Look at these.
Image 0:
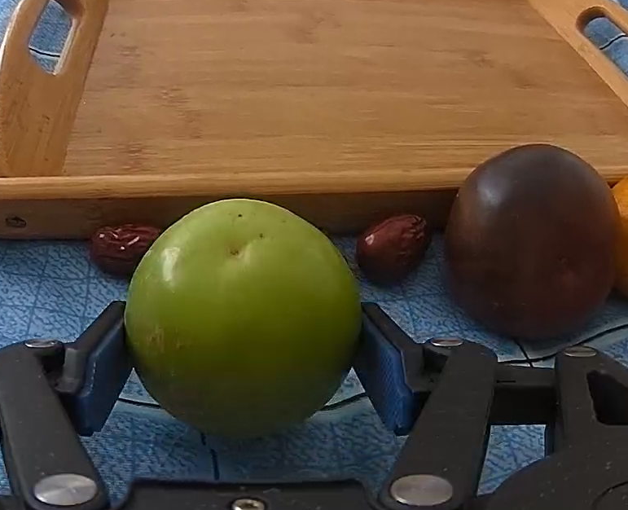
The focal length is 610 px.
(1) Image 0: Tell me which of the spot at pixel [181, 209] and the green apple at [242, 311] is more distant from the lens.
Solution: the spot at pixel [181, 209]
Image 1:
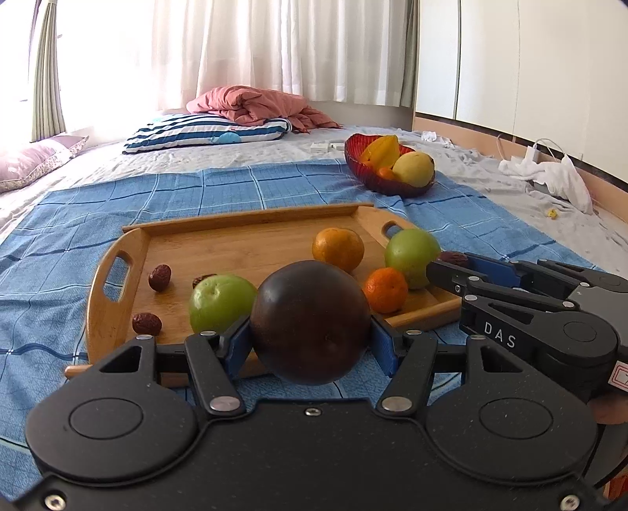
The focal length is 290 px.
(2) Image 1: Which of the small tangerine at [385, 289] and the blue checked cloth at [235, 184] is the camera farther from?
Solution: the blue checked cloth
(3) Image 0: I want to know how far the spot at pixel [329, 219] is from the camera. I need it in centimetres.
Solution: about 21.7 centimeters
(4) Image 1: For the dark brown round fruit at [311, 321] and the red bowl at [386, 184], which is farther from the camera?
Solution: the red bowl
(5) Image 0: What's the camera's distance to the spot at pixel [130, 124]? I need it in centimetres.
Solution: about 25.3 centimeters
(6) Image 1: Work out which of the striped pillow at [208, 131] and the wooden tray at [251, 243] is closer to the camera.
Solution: the wooden tray
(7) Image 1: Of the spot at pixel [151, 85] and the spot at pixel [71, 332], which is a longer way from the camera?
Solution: the spot at pixel [151, 85]
